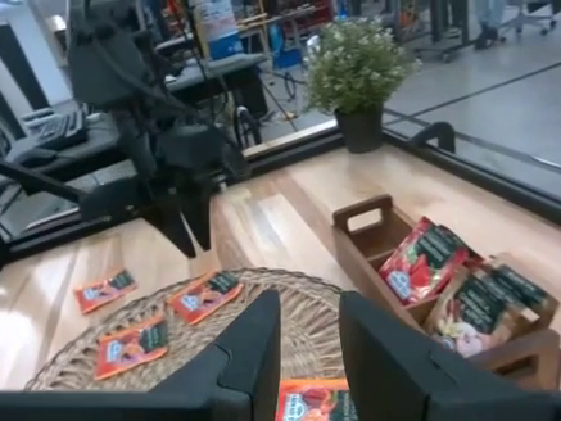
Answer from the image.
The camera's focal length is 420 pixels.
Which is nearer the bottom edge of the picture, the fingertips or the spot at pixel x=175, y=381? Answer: the spot at pixel x=175, y=381
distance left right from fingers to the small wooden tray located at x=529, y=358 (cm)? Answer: 15.8 to the right
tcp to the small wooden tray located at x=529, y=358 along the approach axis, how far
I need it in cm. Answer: 12.8
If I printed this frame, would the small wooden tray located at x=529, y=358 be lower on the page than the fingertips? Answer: yes
